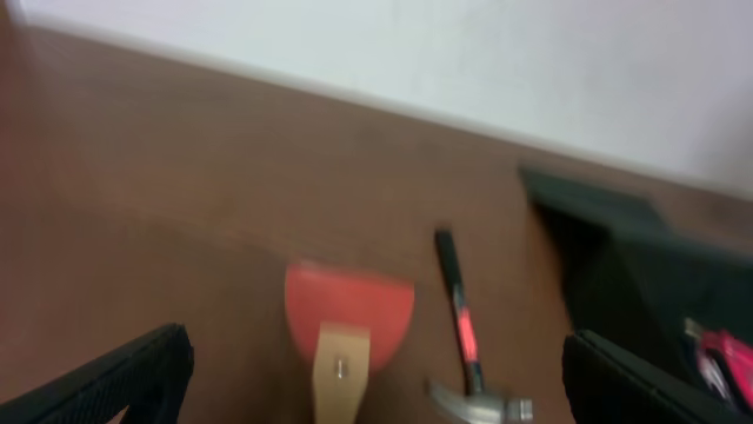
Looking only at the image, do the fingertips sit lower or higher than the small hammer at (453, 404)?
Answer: higher
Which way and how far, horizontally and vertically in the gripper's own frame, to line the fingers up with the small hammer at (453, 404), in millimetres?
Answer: right 49 / down 148
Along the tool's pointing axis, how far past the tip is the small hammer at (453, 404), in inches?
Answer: 3.8
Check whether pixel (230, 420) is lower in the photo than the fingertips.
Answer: yes
